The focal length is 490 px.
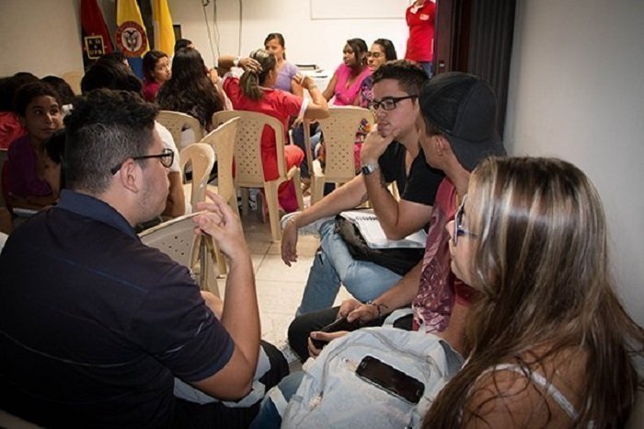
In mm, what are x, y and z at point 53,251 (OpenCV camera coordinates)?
(-524, 73, 960)

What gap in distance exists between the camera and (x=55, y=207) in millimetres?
1054

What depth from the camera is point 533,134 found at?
209cm

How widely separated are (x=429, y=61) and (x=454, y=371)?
4143 millimetres

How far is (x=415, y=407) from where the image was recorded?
1063mm

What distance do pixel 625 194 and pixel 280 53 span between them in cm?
410

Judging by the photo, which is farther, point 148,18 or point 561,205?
point 148,18

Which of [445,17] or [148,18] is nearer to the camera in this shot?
[445,17]

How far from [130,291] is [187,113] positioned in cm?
274

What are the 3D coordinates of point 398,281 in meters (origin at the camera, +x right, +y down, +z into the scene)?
(0.28, 0.24, 1.78)

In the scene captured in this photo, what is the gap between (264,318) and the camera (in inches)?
103

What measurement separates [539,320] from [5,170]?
250 centimetres

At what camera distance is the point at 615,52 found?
1.35 metres

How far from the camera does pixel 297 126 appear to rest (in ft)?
14.9

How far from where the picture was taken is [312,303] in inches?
84.4

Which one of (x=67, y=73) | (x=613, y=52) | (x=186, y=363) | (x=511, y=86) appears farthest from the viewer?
(x=67, y=73)

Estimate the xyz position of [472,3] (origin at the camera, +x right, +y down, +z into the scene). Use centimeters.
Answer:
(73, -102, 238)

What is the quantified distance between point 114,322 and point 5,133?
9.23 ft

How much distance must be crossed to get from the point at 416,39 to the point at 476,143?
3.72m

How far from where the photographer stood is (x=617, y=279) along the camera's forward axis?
1328 mm

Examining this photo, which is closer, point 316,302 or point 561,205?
point 561,205

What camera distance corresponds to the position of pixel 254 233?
3717mm

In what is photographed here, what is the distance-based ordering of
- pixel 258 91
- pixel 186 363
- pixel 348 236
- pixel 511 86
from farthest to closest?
pixel 258 91, pixel 511 86, pixel 348 236, pixel 186 363
